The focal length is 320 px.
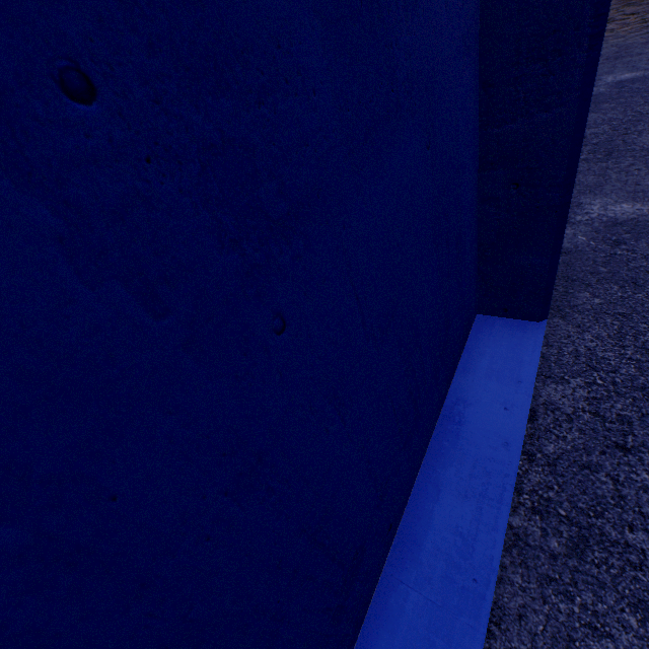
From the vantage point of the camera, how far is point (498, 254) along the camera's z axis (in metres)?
2.32

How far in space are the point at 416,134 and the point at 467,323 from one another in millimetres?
1719

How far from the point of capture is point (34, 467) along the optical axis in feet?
1.33

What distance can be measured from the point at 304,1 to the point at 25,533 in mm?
995

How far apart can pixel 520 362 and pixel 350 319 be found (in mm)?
1923

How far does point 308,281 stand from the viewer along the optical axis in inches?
31.5

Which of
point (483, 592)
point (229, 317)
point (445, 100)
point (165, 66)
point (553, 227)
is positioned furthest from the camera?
point (553, 227)

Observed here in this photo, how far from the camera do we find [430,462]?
2.04 meters

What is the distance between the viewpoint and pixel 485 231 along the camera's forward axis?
226cm

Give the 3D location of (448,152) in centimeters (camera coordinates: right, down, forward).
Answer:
(58, -80, 150)

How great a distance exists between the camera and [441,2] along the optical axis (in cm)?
117

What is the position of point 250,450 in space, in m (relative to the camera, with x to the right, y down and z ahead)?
(-0.16, 0.28, 0.73)

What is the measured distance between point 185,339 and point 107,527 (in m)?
0.30

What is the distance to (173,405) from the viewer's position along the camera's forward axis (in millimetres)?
551

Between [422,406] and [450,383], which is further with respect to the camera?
[450,383]

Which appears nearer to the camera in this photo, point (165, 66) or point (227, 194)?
point (165, 66)

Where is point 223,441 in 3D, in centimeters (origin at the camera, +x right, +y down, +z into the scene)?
(-20, 24, 66)

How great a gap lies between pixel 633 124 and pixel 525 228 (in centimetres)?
429

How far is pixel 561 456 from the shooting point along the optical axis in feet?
6.21

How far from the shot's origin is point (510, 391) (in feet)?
7.27

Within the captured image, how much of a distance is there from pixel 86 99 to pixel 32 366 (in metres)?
0.33

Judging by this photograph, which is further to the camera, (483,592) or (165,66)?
(483,592)

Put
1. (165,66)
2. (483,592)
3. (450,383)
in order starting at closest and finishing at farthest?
(165,66)
(483,592)
(450,383)
